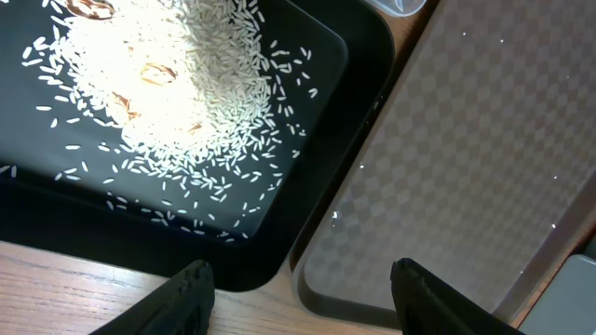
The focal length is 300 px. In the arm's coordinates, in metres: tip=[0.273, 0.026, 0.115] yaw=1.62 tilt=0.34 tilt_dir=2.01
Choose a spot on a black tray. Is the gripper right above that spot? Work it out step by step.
Black tray: pixel (59, 220)
Spot straight below the gripper: (243, 160)
Offset right in the image ≈ -0.107 m
Offset up in the image ≈ -0.023 m
Image right, in the arm's axes = (cos(yaw), sin(yaw)) = (cos(1.62), sin(1.62)) = (-0.049, 0.999)
Image up, in the arm's axes = (-sin(yaw), cos(yaw)) = (-0.999, -0.049)
Move = offset right × image right + offset up × image up = -0.107 × (-0.049, 0.999) + (-0.023) × (-0.999, -0.049) = (0.028, -0.106) m
Goal = tip + move = (0.273, 0.026) + (0.028, -0.106) = (0.301, -0.080) m
Distance to move = √(0.028² + (-0.106)²) = 0.110 m
Lined up (within 0.02 m)? 0.110 ≥ 0.02, so no
